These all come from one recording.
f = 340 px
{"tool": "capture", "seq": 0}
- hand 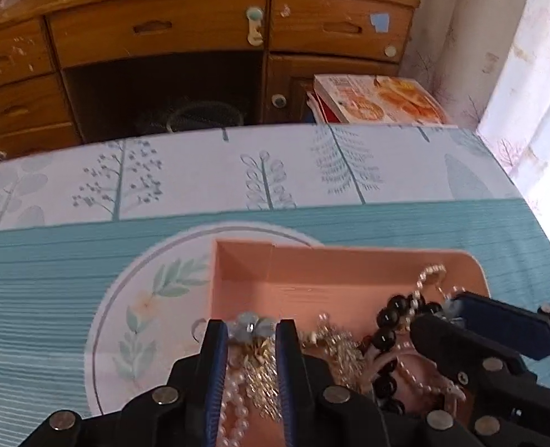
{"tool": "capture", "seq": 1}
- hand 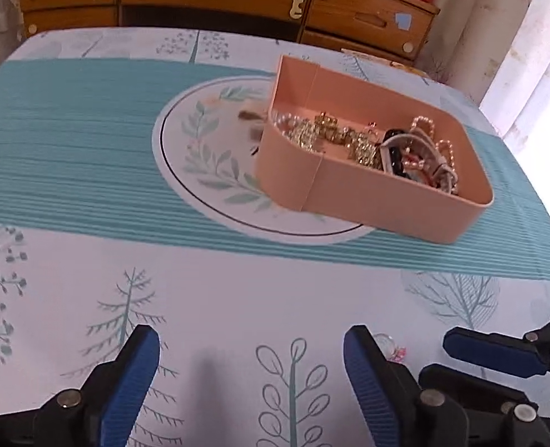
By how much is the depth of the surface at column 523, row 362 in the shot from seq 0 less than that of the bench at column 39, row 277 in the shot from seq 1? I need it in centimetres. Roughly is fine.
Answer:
7cm
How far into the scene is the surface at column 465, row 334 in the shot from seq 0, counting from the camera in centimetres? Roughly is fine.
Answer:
10cm
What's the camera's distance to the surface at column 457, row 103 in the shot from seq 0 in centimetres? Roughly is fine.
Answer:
66cm
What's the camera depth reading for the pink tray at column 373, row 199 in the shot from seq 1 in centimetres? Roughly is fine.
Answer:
21cm
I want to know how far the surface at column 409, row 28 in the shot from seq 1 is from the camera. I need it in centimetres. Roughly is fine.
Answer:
76cm
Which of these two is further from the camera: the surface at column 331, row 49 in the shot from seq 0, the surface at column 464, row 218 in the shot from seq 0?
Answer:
the surface at column 331, row 49 in the shot from seq 0
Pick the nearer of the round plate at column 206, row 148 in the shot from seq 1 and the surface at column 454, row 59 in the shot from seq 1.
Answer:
the round plate at column 206, row 148 in the shot from seq 1
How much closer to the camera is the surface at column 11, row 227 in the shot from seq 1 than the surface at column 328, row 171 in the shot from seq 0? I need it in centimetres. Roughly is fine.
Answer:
14cm
